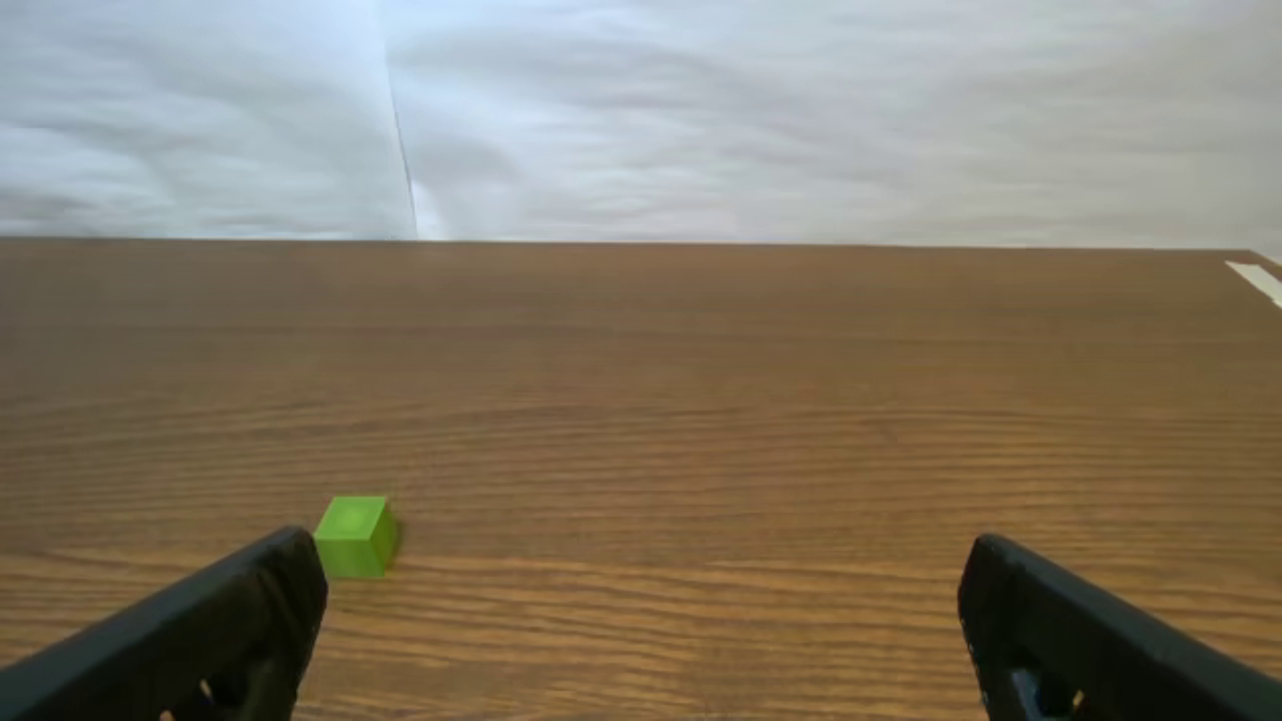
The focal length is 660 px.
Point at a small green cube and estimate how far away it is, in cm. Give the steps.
Position in the image: (353, 533)
Edges: (355, 497), (355, 575)
Span in pixels = 575 − 497 = 78 px
Physical span ≈ 3.5 cm
Distance = focal length × physical span / span in pixels = 660 × 3.5 / 78 = 29.6 cm
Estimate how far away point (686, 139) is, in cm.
58.1
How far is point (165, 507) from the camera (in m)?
0.340
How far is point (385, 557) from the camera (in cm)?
30.3
